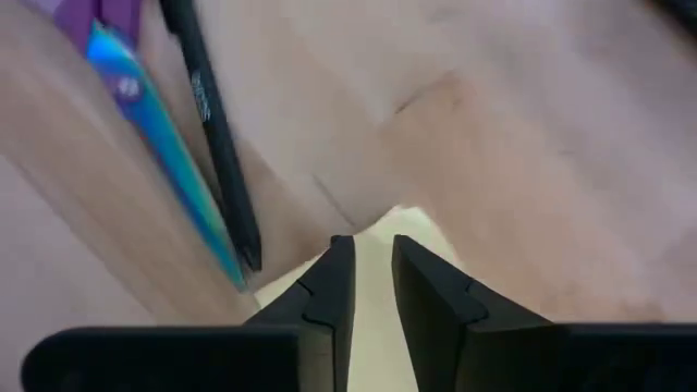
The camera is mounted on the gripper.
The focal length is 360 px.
> Which vertical image direction should the gripper follow to line up with the black pen located at (x=211, y=107)?
up
> Which horizontal direction does the black pen located at (x=211, y=107) take toward the scissors located at (x=98, y=22) in this image, right or left?
left
> in the picture, is the black pen located at (x=211, y=107) down or up relative to the scissors located at (x=98, y=22)?
down
